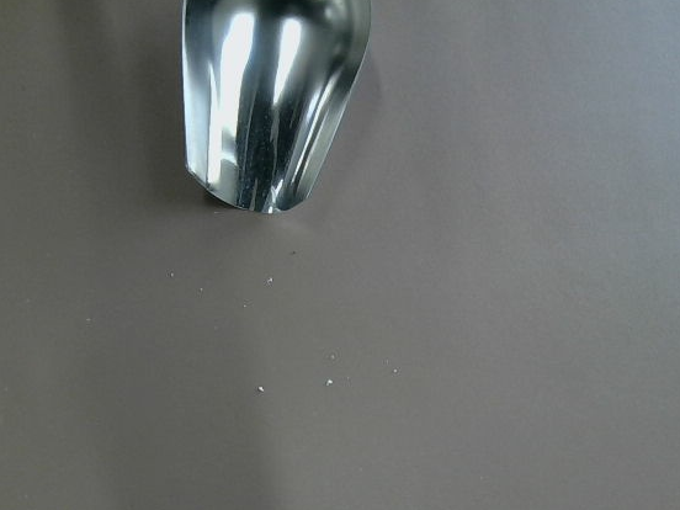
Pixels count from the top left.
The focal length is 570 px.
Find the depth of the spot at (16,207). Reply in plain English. Looks like 332 millimetres.
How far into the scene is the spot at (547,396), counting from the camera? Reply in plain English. Close to 327 millimetres.
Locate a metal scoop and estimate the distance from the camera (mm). (271,84), 312 millimetres
